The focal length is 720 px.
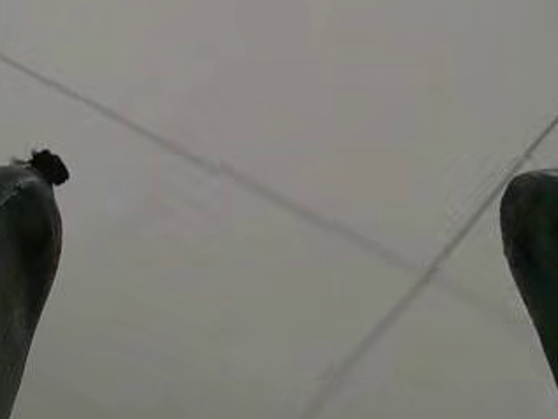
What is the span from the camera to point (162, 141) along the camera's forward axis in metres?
0.769

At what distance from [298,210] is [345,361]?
0.223m

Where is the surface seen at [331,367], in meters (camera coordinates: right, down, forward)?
(0.061, 0.188, 0.904)

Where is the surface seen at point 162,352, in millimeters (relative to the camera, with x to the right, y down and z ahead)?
(-161, 194, 998)

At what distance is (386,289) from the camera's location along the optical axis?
802 millimetres

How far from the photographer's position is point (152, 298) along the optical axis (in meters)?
0.923

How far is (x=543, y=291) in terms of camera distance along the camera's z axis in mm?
99

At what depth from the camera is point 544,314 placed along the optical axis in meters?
0.100

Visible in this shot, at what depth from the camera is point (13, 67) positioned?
2.535 feet

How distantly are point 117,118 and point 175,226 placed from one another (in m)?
0.145

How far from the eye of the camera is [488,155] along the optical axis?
0.683 m

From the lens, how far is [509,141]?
2.206 feet

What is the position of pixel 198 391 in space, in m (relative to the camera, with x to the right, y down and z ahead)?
(-0.116, 0.253, 1.036)

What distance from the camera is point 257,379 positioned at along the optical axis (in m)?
0.968
